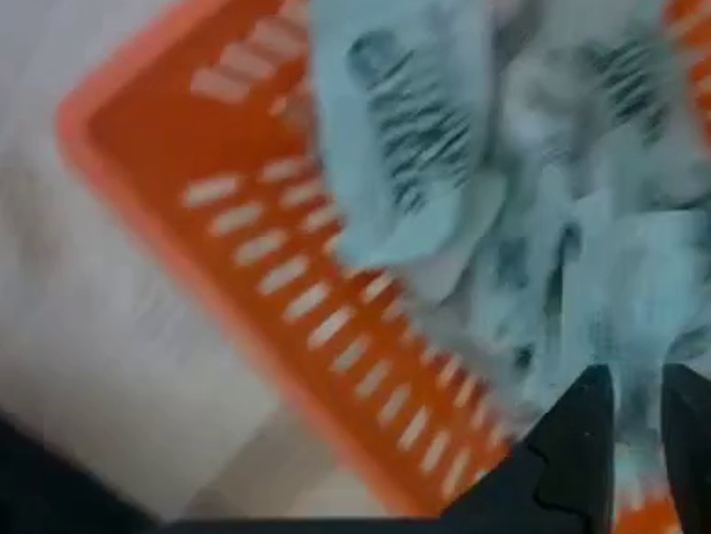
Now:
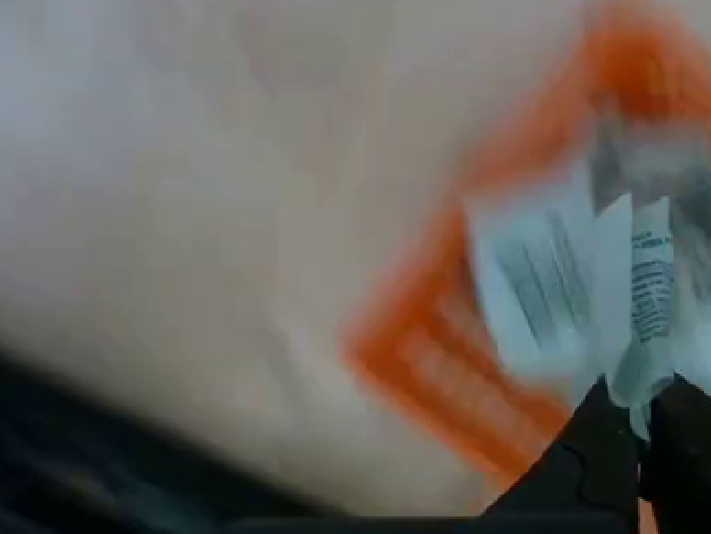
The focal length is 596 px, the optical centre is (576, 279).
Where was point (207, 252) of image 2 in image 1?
out of view
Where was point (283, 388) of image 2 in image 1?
[11, 182]
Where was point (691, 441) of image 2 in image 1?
on the gripper
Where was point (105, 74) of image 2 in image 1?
out of view
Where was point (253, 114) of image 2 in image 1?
out of view
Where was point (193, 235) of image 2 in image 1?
out of view
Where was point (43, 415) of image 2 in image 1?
out of view
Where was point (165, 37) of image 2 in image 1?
out of view
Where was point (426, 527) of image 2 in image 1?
on the gripper
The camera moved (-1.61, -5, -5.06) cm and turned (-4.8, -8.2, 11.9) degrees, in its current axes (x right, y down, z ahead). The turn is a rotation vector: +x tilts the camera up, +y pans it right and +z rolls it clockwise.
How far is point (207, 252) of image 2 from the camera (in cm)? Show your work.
In image 1: out of view, so can't triangulate
Depth ≈ 20.1 cm
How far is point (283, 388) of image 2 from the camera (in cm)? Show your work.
In image 1: (11, 182)
Lens distortion: too large to triangulate
Depth ≈ 21.8 cm
